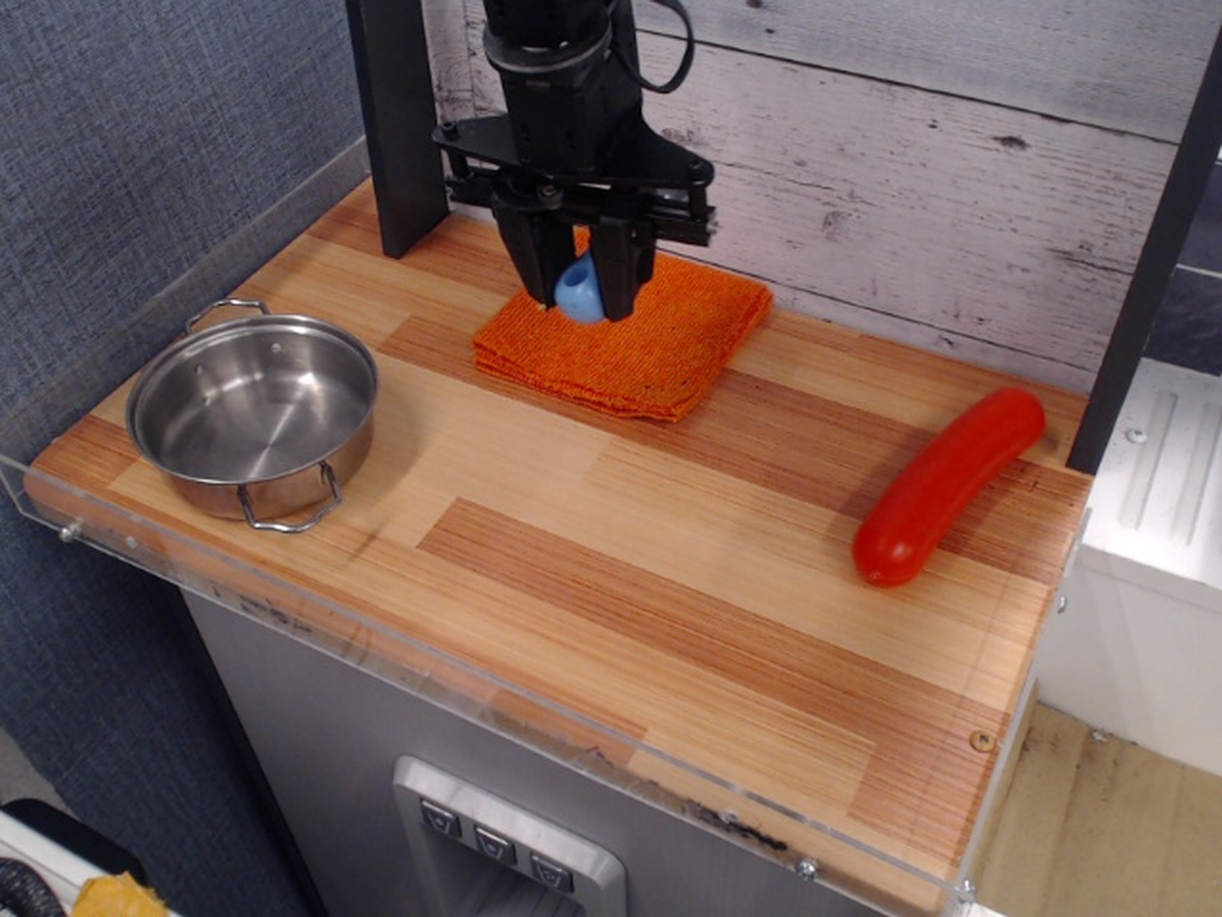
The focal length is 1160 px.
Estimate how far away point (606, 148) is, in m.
0.388
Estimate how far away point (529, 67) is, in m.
0.348
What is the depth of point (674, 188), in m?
0.379
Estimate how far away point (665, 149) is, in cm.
38.8
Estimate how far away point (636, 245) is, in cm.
40.0
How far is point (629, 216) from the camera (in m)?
0.392
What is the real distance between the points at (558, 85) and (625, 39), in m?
0.038
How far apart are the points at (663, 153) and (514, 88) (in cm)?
5.4
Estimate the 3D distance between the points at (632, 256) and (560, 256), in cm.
5.0
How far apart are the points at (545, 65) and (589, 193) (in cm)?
6.5
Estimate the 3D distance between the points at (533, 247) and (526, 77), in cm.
7.9
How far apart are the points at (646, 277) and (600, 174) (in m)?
0.064
